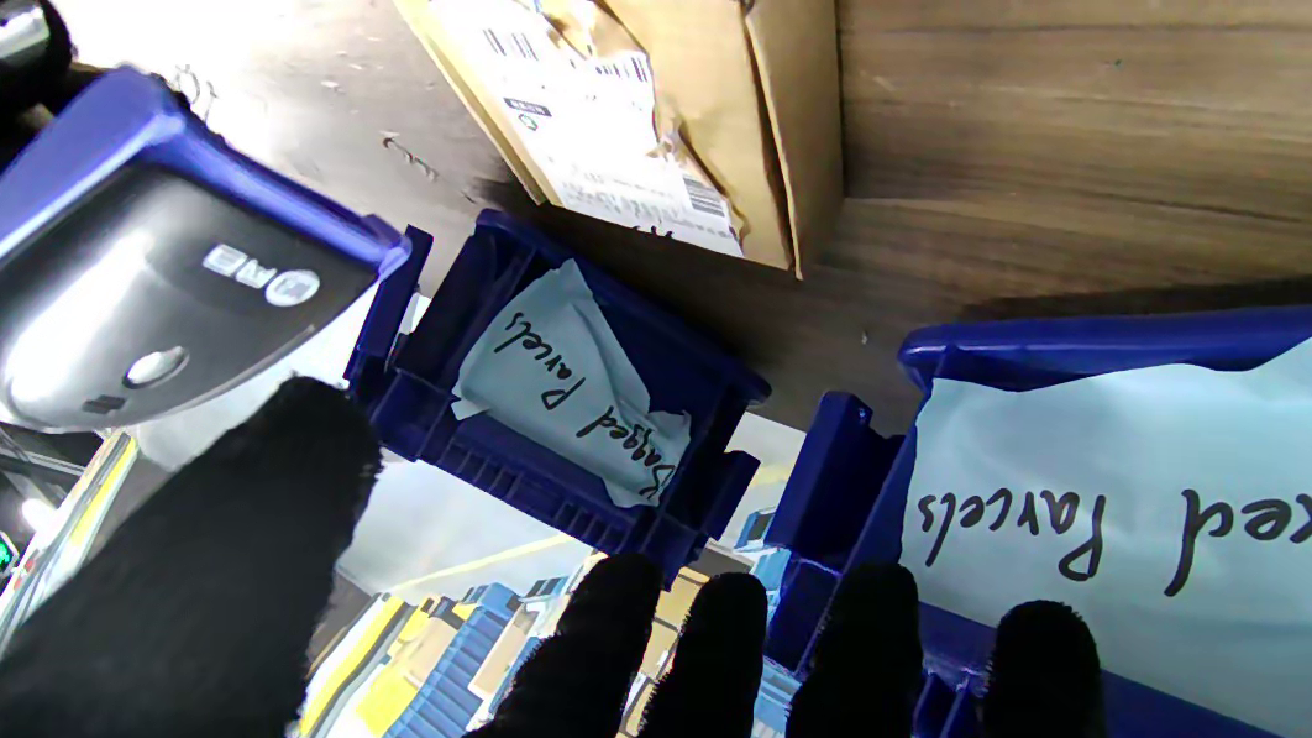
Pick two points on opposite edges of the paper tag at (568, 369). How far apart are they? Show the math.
Actual size ≈ 12.3 cm
Endpoints: (489, 326), (689, 435)
Apparent size = √((689 - 489)² + (435 - 326)²) = 228 px
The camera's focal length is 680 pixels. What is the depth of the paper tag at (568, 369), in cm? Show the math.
Depth = focal length × actual size / apparent size = 680 × 12.3 / 228 = 36.7 cm
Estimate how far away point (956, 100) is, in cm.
16.4
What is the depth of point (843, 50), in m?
0.167
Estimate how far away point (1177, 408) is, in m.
0.178
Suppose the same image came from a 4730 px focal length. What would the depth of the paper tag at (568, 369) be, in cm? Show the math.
Depth = focal length × actual size / apparent size = 4730 × 12.3 / 228 = 255.2 cm
